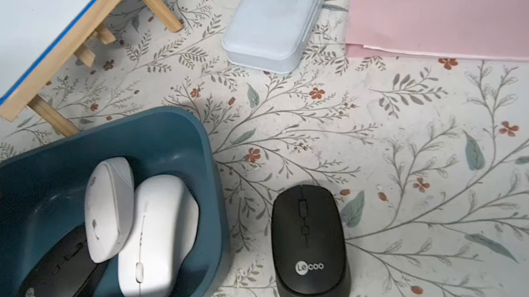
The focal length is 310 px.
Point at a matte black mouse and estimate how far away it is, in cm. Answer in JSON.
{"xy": [56, 277], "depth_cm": 27.8}
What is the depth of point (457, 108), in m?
0.28
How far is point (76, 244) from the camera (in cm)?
29.3
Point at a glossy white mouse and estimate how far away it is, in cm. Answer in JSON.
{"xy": [156, 239], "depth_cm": 26.7}
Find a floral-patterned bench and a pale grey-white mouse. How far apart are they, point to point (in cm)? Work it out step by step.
Floral-patterned bench: pixel (494, 197), depth ≈ 24.8 cm
Pale grey-white mouse: pixel (108, 211), depth ≈ 26.5 cm
Offset in the image plane ≈ 32.0 cm
Depth offset = 26.5 - 24.8 = 1.7 cm
Total distance = sqrt(offset in the image plane^2 + depth offset^2) = sqrt(32.0^2 + 1.7^2) = 32.0 cm
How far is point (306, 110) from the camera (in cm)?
32.0
